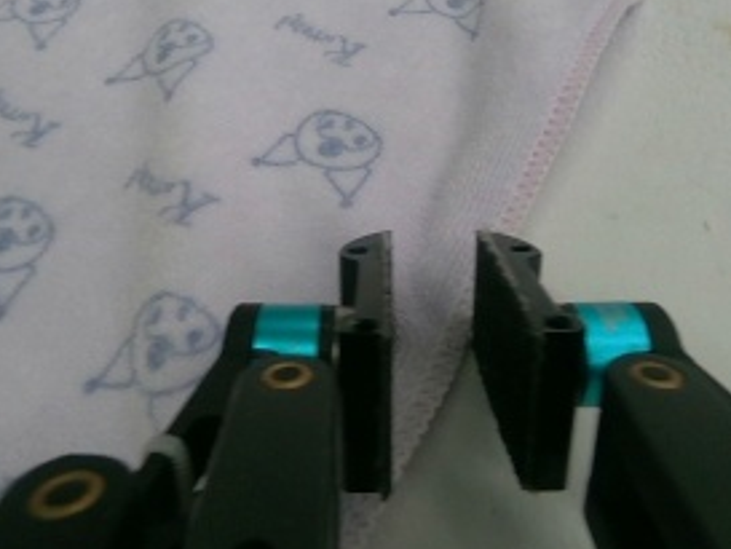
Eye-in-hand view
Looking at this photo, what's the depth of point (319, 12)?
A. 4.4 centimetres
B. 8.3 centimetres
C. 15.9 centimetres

C

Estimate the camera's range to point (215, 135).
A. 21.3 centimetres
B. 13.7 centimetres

B

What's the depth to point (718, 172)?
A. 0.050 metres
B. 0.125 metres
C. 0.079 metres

B

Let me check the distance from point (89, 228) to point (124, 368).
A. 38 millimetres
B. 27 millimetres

A

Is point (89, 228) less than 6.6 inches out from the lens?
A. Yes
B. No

A

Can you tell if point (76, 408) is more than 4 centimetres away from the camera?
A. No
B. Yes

B

